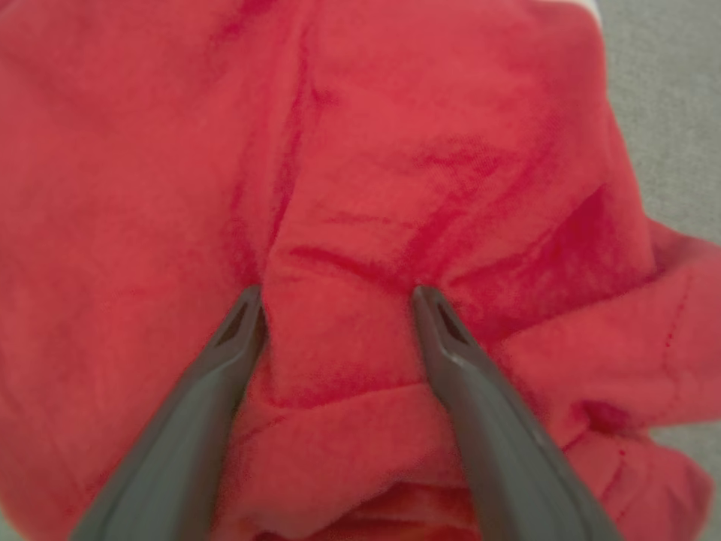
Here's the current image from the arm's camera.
How distant is point <680, 76> from point <688, 48>? I need it in centimetres.
Answer:
1.6 centimeters
dist point <643, 113> to point <640, 37>? I need it in centimetres.
Answer:
3.3 centimeters
Guess how far point <701, 122> is from the lens. I need it in centimetres.
Answer:
11.8 centimeters
